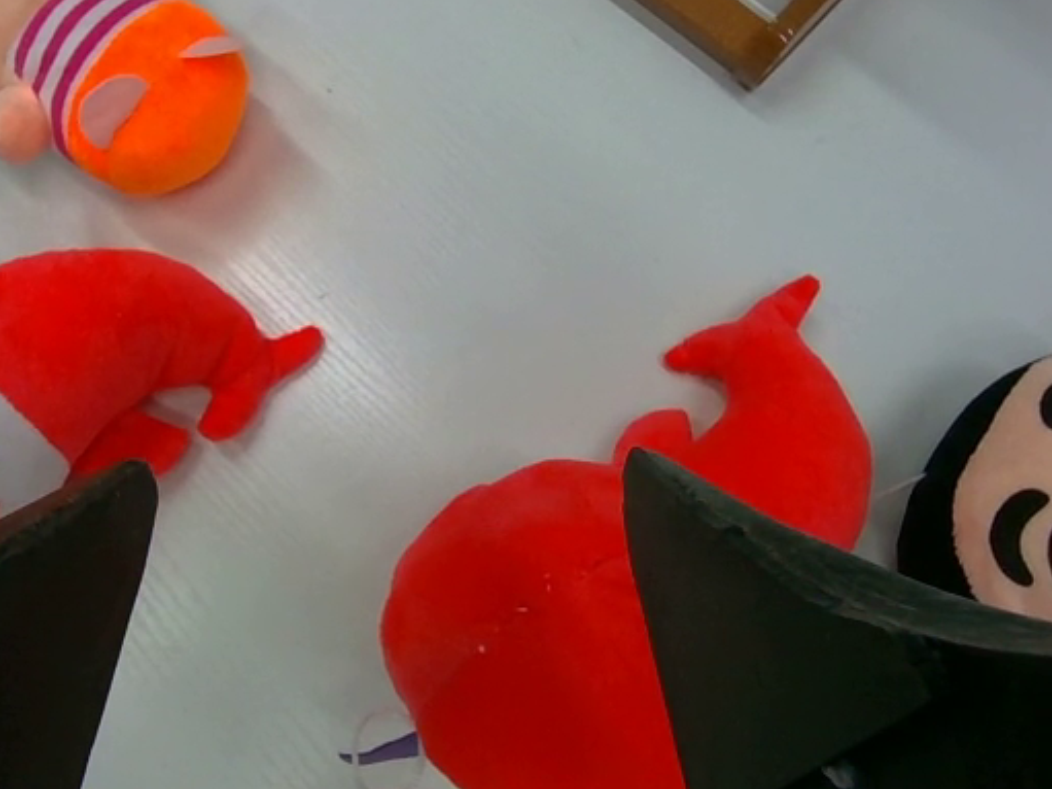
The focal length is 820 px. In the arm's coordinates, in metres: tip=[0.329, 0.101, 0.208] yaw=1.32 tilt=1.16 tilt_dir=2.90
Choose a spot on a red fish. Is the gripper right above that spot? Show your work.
Red fish: at (575, 695)
Going straight down, the gripper lands at: (409, 533)
Gap right in the picture ≈ 0.046 m
Gap up in the picture ≈ -0.047 m
Picture right, in the arm's axes = (cos(yaw), sin(yaw)) = (cos(1.32), sin(1.32)) = (0.248, 0.969)
Picture up, in the arm's axes = (-sin(yaw), cos(yaw)) = (-0.969, 0.248)
Move = gap right × picture right + gap up × picture up = 0.046 × (0.248, 0.969) + (-0.047) × (-0.969, 0.248) = (0.057, 0.033) m
Target = tip + move = (0.329, 0.101) + (0.057, 0.033) = (0.386, 0.134) m
Length of the move = √(0.057² + 0.033²) = 0.066 m
Lined up (within 0.02 m)? 0.066 ≥ 0.02, so no
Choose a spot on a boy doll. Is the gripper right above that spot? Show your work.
Boy doll: at (21, 13)
Going straight down, the gripper lands at: (409, 533)
Gap right in the picture ≈ -0.143 m
Gap up in the picture ≈ 0.192 m
Picture right, in the arm's axes = (cos(yaw), sin(yaw)) = (cos(1.32), sin(1.32)) = (0.248, 0.969)
Picture up, in the arm's axes = (-sin(yaw), cos(yaw)) = (-0.969, 0.248)
Move = gap right × picture right + gap up × picture up = -0.143 × (0.248, 0.969) + 0.192 × (-0.969, 0.248) = (-0.222, -0.091) m
Target = tip + move = (0.329, 0.101) + (-0.222, -0.091) = (0.107, 0.010) m
Length of the move = √((-0.222)² + (-0.091)²) = 0.240 m
Lined up (within 0.02 m)? 0.240 ≥ 0.02, so no
